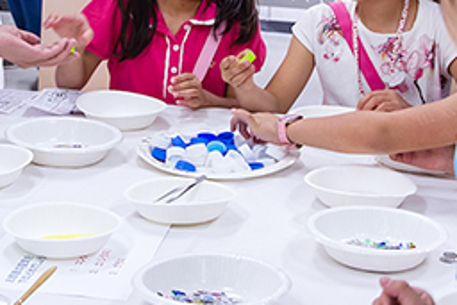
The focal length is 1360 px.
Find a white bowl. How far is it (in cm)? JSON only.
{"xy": [211, 279], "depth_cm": 149.6}
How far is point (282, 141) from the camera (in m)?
1.91
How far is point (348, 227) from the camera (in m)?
1.64
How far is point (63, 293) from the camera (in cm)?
147.6
